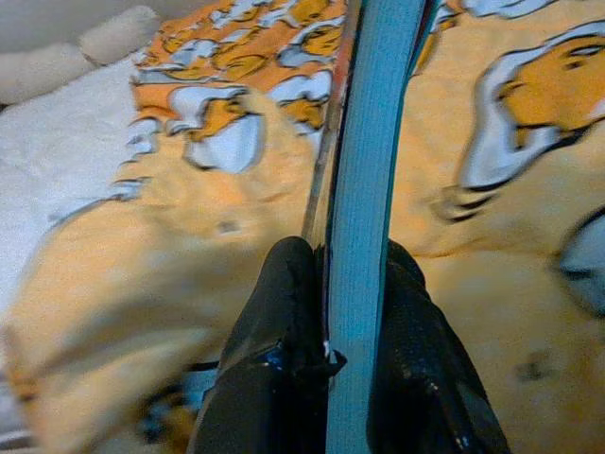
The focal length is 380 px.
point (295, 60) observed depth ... 636 millimetres
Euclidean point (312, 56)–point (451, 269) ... 471 millimetres
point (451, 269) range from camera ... 271 millimetres
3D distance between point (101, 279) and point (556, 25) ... 496 millimetres
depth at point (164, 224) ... 264 millimetres
